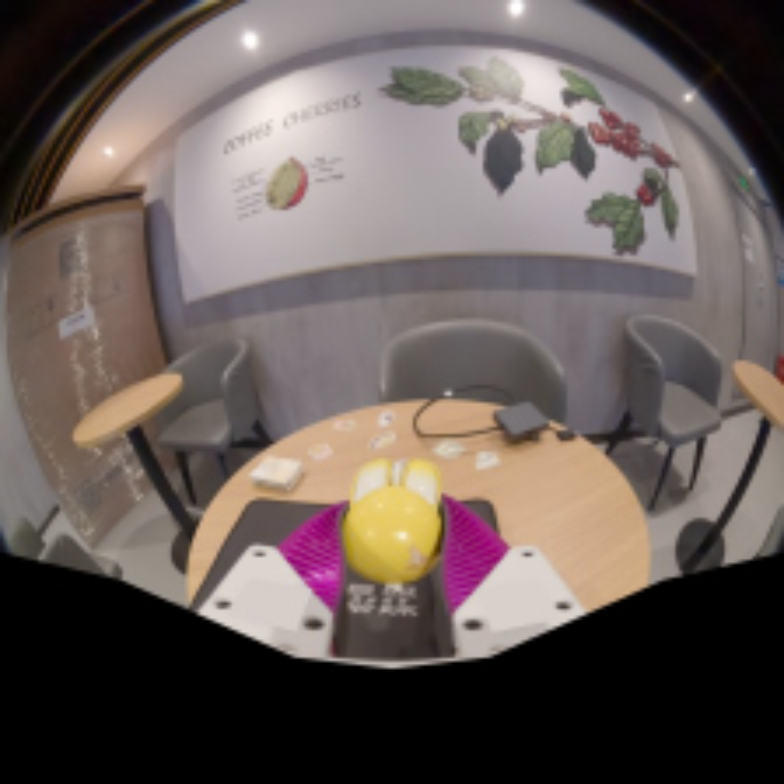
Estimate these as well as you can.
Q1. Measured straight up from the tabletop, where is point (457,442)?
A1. 0 mm

